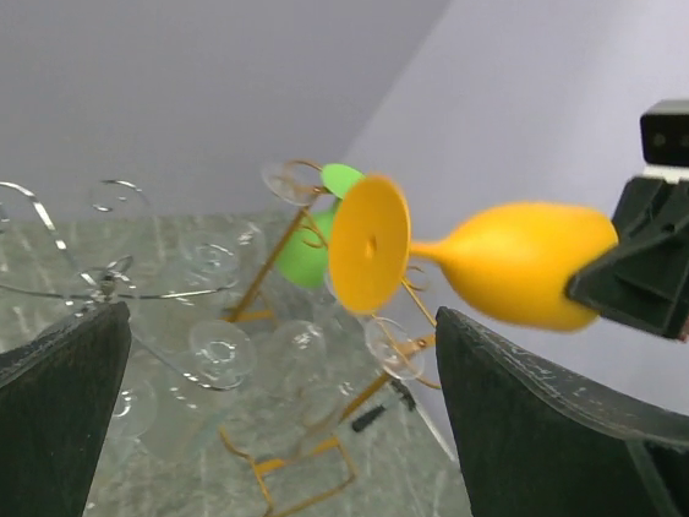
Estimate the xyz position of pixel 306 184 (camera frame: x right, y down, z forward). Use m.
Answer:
(-0.048, -0.091, 0.649)

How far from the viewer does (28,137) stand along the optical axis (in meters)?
0.690

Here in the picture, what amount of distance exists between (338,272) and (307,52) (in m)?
0.652

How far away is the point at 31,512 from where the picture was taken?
93 mm

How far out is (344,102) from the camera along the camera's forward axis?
1.002m

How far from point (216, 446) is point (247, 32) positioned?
0.594m

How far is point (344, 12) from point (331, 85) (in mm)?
140

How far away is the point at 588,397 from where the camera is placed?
0.289 feet

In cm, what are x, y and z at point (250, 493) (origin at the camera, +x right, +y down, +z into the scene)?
(-12.8, 31.6, 70.3)

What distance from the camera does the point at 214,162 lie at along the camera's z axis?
0.934 m

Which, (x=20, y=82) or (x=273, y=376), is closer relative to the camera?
(x=20, y=82)

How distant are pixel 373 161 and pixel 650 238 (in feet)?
2.583

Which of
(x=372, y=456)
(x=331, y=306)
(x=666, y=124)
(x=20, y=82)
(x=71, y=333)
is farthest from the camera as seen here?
(x=331, y=306)

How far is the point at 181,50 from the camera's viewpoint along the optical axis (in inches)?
28.48

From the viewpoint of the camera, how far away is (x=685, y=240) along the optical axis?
340 millimetres

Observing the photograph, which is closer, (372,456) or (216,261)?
(216,261)

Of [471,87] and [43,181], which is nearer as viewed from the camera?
[43,181]

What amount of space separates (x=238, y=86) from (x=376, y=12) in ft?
0.850

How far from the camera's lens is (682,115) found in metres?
0.365

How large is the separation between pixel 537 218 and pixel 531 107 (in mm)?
603

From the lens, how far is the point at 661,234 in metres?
0.336

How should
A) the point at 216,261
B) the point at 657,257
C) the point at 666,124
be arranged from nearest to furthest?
the point at 657,257
the point at 666,124
the point at 216,261

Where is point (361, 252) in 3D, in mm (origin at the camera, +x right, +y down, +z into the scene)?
(9, -3, 289)
